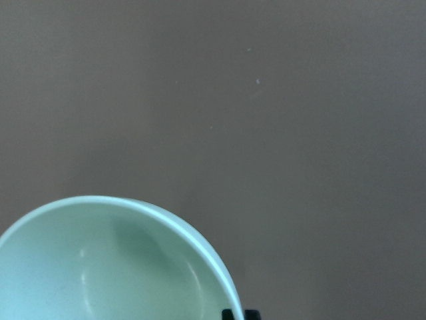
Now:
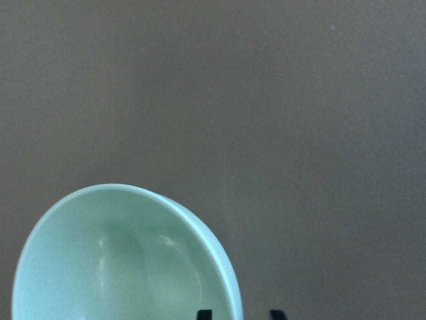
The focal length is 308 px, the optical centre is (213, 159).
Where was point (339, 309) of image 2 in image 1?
out of view
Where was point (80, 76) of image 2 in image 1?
[45, 120]
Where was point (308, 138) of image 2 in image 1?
[239, 186]
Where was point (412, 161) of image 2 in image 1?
[325, 210]
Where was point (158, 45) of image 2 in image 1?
[110, 94]
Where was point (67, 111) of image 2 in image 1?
[37, 152]
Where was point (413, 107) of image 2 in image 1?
[327, 162]
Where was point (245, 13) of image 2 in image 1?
[184, 67]
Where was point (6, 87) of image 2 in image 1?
out of view
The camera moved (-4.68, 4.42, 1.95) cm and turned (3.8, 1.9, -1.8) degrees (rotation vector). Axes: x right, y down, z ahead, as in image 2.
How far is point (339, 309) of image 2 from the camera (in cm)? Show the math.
Same point in image 1: out of view, so can't triangulate
Estimated depth ≈ 17.2 cm
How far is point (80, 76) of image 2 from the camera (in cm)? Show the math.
Same point in image 1: (45, 120)
Lens distortion: small
With the camera's turn undone = (45, 120) rotated by (-3.8, -1.9, 1.8) degrees = (34, 135)
Disparity in y = 135 − 76 = 59 px
Pixels from centre = 135 − 159 = -24 px
Depth = (focal length × move down − pixels from centre × move ahead) ÷ disparity = (308 × 4.42 − (-24) × 1.95) ÷ 59 = (1361.36 − (-46.8)) ÷ 59 = 1408.16 ÷ 59 = 23.9 cm
